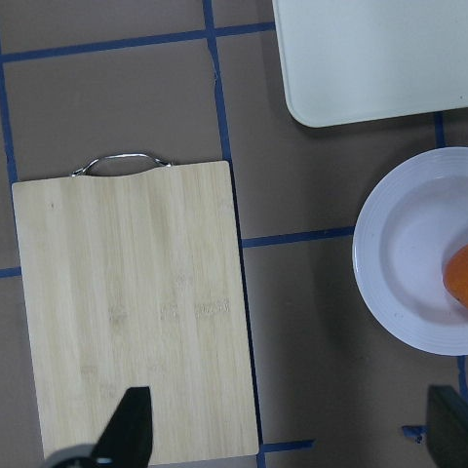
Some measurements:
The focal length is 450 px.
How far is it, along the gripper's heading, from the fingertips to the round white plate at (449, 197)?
~348 millimeters
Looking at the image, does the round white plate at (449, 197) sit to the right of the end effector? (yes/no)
yes
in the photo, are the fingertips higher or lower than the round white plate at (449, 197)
lower
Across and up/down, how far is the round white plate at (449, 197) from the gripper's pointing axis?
205 millimeters right; 61 millimeters up
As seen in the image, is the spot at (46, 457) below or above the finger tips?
below
